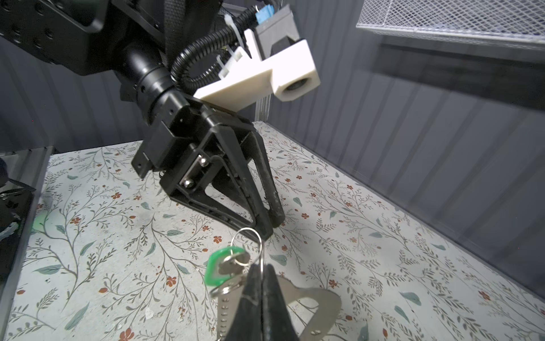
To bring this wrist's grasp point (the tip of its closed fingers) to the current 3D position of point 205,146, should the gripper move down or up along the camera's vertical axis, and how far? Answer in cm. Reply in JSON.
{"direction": "up", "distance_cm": 6.3}

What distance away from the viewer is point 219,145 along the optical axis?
0.133 metres

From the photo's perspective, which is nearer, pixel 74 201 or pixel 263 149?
pixel 263 149

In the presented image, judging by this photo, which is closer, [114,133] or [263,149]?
[263,149]

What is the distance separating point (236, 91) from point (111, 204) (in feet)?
1.368

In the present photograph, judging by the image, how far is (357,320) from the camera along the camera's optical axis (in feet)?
0.934

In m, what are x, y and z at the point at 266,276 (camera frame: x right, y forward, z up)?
(0.002, 0.082, -0.045)

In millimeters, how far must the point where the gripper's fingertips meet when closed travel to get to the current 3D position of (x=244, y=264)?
14

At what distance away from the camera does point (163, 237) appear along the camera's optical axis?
359 millimetres

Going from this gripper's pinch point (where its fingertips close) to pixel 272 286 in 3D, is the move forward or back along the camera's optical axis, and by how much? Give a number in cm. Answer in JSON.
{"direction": "back", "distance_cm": 1.8}

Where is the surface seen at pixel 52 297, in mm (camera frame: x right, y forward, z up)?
(-292, 265, -171)

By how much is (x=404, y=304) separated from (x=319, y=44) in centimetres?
66.1

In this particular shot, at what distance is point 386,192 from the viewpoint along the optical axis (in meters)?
0.559

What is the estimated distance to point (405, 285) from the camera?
337mm

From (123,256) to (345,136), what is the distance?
2.078 ft

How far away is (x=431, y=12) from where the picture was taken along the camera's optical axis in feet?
1.043

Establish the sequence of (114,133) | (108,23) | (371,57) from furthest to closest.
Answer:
(114,133)
(371,57)
(108,23)

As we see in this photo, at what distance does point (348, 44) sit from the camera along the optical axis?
1.807 ft

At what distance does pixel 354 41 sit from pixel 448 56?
0.221 m

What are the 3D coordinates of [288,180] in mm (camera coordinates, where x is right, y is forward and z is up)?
(74, 546, -37)

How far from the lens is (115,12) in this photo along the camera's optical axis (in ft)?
0.496

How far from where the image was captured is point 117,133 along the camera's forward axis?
62.5 centimetres

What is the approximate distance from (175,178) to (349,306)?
322 millimetres

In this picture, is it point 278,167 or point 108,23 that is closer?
point 108,23

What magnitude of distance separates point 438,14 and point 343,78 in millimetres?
274

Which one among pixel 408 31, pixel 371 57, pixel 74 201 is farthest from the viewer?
pixel 371 57

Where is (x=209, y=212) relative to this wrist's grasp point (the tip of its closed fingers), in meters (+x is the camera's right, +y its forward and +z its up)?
(-0.039, 0.051, 0.018)
